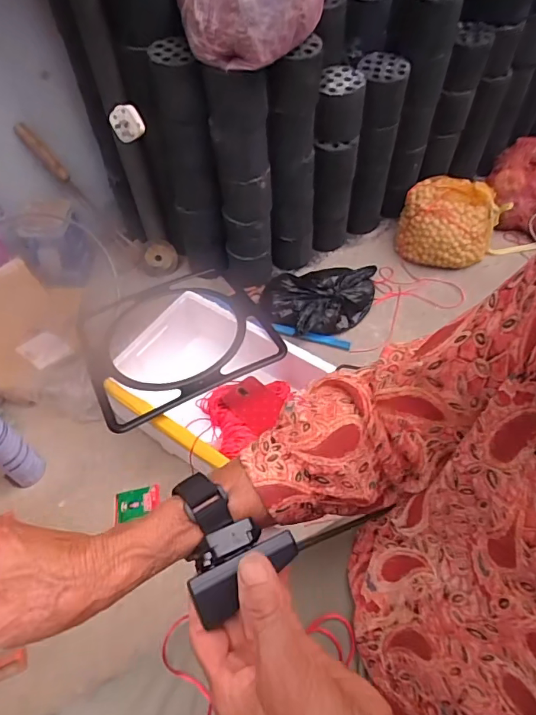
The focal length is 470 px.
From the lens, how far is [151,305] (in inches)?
38.12

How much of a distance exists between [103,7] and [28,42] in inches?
7.35

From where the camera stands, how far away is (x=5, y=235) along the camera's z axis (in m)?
1.074

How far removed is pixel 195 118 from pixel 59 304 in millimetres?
498

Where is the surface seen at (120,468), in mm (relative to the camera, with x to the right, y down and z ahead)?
(-279, 210, 892)

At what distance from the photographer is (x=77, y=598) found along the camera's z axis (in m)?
0.265

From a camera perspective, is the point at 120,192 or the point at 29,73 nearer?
the point at 29,73

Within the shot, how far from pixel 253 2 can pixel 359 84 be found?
30.3 centimetres

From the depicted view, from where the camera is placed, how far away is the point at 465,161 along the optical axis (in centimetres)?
120.8

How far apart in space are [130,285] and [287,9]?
2.206 feet

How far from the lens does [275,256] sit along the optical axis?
3.702 ft

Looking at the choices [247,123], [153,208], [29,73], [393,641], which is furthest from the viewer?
[153,208]

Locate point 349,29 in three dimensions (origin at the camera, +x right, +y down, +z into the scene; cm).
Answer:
(15.4, -62.2, 89.3)

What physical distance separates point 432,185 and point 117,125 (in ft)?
2.435

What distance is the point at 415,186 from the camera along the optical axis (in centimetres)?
112.4

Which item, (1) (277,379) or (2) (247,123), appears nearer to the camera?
(2) (247,123)

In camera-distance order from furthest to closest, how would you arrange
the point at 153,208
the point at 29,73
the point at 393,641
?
the point at 153,208, the point at 29,73, the point at 393,641

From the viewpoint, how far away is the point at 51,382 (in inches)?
34.84

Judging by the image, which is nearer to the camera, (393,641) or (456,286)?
(393,641)

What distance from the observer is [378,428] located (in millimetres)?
328

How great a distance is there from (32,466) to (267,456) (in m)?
0.707

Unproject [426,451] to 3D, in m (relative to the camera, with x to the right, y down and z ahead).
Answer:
(0.112, 0.067, 0.334)

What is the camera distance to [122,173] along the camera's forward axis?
103.7 cm
